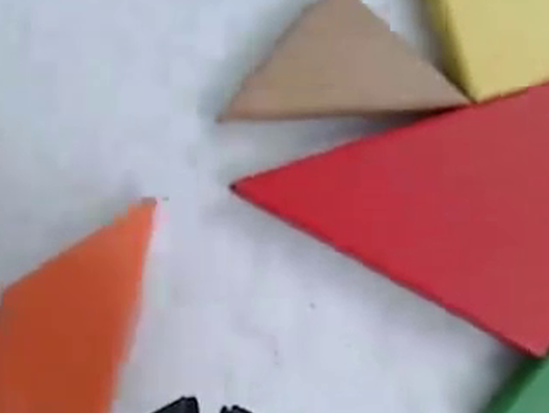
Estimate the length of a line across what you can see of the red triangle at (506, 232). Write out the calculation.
Actual size ≈ 4.8 cm
Opposite edges: (468, 108), (545, 354)
Size in the image = √((545 − 468)² + (354 − 108)²) = 258 px
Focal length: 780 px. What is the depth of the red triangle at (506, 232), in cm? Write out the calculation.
Depth = focal length × actual size / size in the image = 780 × 4.8 / 258 = 14.5 cm
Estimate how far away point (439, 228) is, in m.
0.14
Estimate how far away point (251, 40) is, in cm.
15.0
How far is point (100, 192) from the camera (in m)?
0.15
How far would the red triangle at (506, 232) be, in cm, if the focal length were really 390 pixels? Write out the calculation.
Depth = focal length × actual size / size in the image = 390 × 4.8 / 258 = 7.3 cm
